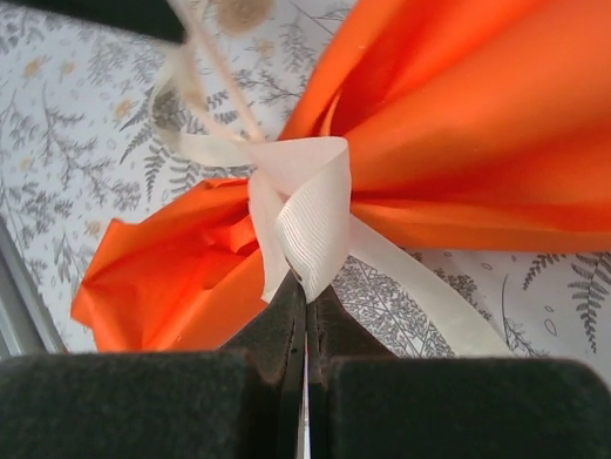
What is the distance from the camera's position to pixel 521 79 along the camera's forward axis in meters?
0.190

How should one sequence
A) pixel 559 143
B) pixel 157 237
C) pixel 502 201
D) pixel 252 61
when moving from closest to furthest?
1. pixel 559 143
2. pixel 502 201
3. pixel 157 237
4. pixel 252 61

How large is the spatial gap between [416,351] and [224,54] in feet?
0.819

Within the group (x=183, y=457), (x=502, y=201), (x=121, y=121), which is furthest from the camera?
(x=121, y=121)

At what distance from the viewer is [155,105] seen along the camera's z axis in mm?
352

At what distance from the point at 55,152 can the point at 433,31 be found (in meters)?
0.302

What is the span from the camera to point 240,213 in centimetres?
25.5

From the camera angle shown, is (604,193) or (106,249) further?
(106,249)

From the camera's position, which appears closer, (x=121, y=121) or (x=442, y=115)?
(x=442, y=115)

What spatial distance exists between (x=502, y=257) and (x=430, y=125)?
3.58 inches

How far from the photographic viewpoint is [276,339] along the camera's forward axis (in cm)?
8.8

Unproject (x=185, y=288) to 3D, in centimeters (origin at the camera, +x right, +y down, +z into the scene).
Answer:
(-6.2, 3.0, 24.2)

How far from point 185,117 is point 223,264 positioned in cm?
14.6

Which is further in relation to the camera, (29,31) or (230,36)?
(29,31)

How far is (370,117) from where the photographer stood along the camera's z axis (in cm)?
23.4

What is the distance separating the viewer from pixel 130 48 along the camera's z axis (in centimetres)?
37.4

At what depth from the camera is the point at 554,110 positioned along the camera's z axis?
187 mm

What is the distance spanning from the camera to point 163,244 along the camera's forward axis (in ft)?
0.813

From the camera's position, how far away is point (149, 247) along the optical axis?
0.244 m

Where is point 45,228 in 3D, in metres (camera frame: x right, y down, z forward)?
(-0.200, -0.001, 0.355)

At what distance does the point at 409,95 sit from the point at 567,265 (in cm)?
12.2

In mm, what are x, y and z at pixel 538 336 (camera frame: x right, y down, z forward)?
(121, 55, 236)
